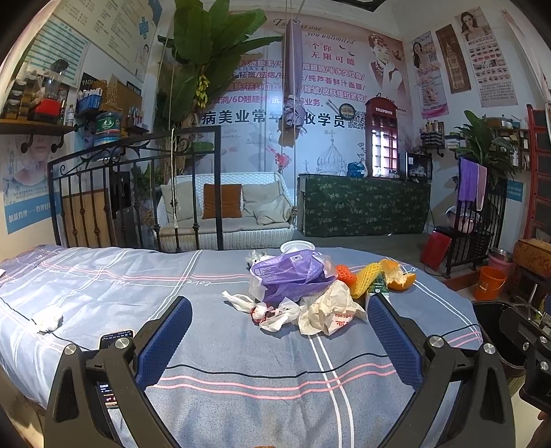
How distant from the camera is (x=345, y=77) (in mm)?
2557

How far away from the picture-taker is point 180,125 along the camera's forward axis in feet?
6.902

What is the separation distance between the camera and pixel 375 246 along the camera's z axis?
2.181 m

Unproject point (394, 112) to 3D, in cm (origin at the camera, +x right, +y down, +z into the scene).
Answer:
(175.0, -168.5, 260.3)

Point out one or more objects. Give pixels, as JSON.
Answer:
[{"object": "separate crumpled tissue", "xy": [48, 321]}]

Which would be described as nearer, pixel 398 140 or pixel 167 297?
pixel 167 297

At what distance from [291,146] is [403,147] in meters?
1.764

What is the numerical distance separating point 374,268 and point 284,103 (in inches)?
104.81

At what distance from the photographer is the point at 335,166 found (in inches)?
112.46

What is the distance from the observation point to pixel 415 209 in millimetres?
2584

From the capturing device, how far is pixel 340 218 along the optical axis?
2.538m

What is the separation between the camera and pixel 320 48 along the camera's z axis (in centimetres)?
241.4

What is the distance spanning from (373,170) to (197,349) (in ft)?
10.113

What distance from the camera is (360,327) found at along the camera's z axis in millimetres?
320

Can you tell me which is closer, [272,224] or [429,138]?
[272,224]

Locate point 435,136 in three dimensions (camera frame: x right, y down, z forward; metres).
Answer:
(2.171, -1.233, 2.221)

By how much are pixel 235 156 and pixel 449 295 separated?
2735 millimetres

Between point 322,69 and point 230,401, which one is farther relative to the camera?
point 322,69
